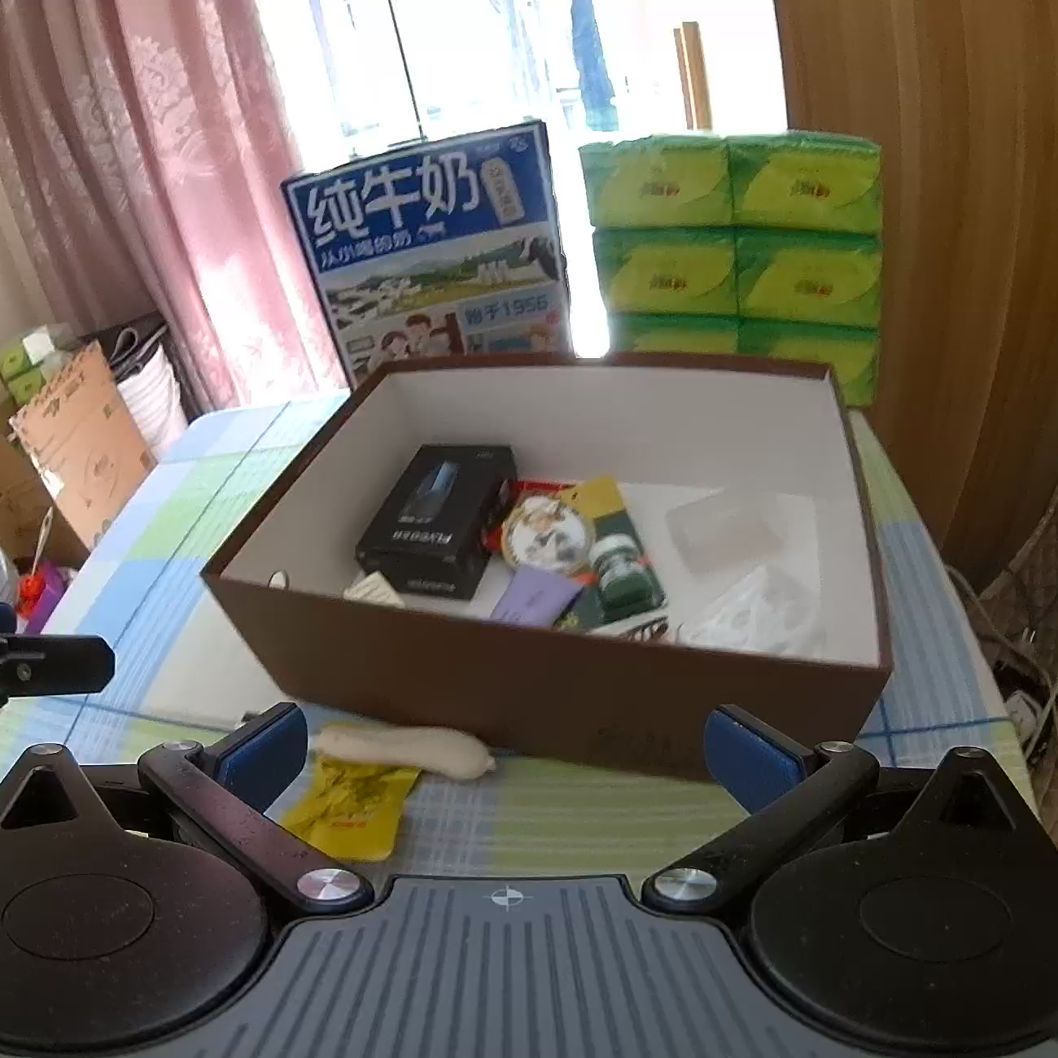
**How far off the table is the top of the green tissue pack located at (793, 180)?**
245 millimetres.

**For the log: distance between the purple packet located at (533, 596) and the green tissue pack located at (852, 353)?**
367 millimetres.

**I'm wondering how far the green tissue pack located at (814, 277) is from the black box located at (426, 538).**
390 millimetres.

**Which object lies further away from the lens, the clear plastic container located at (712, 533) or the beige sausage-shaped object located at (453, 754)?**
The clear plastic container.

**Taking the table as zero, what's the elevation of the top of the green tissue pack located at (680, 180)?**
235 millimetres.

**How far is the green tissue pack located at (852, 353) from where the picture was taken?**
458 millimetres.

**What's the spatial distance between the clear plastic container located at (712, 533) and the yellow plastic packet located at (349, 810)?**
291 millimetres.

